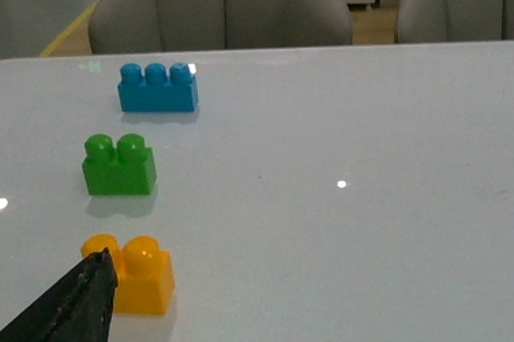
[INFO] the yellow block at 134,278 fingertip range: 32.8 centimetres
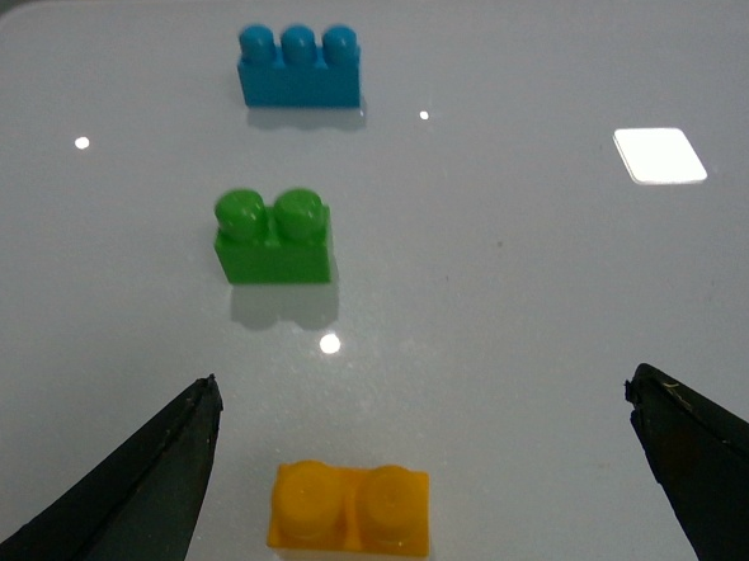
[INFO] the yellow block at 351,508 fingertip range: 11.4 centimetres
